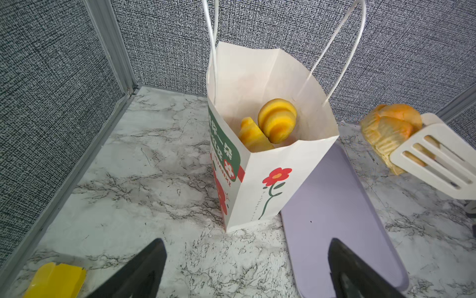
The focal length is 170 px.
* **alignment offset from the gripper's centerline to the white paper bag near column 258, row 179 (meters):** right by 0.018 / down by 0.025
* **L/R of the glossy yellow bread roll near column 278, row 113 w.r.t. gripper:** right
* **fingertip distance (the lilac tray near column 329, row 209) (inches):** 15.8
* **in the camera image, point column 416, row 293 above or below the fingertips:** below
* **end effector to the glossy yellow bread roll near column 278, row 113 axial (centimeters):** 18.3
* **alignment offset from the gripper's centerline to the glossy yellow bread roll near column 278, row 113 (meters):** right by 0.053 / up by 0.024
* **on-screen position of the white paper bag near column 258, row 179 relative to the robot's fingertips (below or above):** above
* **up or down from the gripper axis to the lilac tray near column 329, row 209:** down
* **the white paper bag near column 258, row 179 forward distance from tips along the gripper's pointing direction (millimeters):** 96
